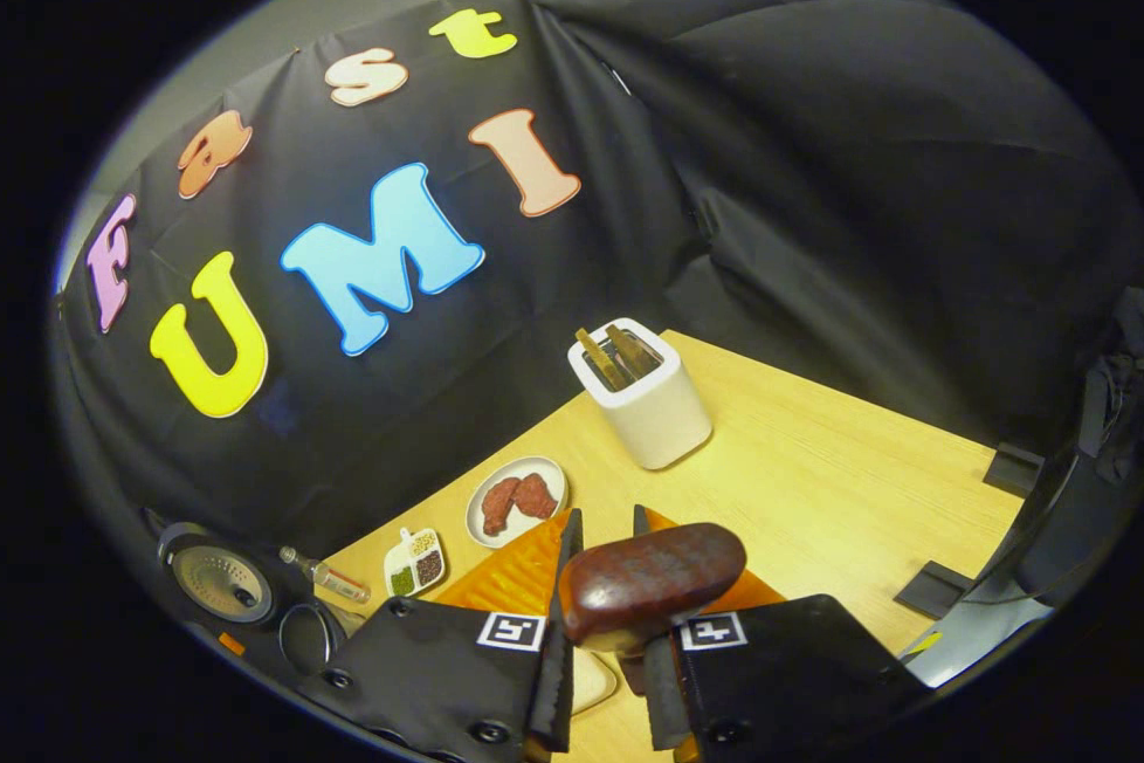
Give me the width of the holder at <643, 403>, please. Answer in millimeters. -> 123 millimeters
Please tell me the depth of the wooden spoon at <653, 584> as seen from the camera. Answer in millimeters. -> 64 millimeters
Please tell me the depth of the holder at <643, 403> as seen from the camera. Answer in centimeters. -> 46.0 centimeters
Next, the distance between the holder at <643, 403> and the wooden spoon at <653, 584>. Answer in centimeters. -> 39.8 centimeters
